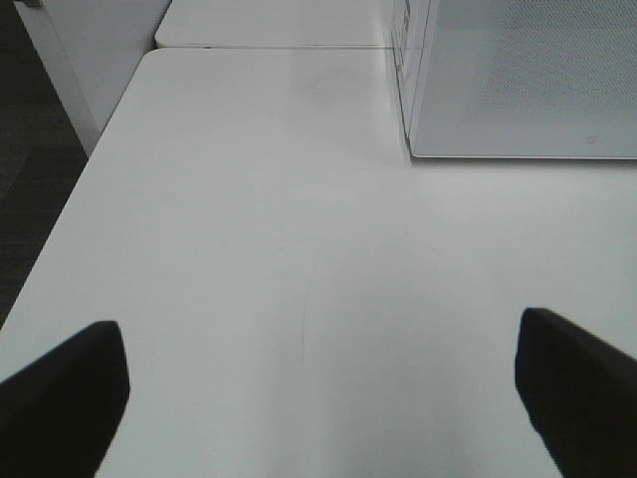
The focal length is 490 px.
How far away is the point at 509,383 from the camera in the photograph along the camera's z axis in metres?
0.37

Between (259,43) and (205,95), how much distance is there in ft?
0.47

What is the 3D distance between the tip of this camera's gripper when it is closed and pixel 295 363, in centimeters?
27.3

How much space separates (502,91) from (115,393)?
44.2 cm

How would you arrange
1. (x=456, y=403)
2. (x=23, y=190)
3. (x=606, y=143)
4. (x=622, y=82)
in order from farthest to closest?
(x=23, y=190) → (x=606, y=143) → (x=622, y=82) → (x=456, y=403)

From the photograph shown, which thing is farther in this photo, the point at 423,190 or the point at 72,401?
the point at 423,190

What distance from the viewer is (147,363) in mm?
384

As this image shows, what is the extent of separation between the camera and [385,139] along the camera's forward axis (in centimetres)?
56.2

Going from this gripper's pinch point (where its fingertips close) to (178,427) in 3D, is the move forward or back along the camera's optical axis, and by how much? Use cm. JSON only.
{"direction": "forward", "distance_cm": 23.0}

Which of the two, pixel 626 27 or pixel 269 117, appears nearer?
pixel 626 27

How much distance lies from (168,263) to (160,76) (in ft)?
1.06

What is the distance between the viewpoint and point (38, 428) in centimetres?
8.5

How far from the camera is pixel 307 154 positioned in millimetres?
549

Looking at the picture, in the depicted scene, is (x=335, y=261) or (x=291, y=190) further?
(x=291, y=190)

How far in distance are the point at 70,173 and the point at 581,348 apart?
1837 millimetres

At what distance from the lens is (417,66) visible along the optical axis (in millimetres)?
474

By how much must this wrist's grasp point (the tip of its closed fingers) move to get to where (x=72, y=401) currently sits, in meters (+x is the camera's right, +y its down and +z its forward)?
(-0.047, 0.004, -0.025)

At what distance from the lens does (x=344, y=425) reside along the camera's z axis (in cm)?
34.8

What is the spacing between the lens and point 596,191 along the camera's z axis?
1.633 feet

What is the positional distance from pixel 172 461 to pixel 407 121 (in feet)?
1.28

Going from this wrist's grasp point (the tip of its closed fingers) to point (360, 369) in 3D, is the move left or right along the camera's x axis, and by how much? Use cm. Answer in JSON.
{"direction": "right", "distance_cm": 3.4}

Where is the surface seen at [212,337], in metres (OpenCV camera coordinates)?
(-0.084, 0.097, 0.398)

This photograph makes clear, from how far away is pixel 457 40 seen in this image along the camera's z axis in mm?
430

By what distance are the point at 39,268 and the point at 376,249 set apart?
0.31 meters

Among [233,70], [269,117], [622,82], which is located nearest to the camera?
[622,82]

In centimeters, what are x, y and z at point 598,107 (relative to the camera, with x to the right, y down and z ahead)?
(26.8, -10.5, 47.1)

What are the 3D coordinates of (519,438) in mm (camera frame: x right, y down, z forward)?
(139, 152, 340)
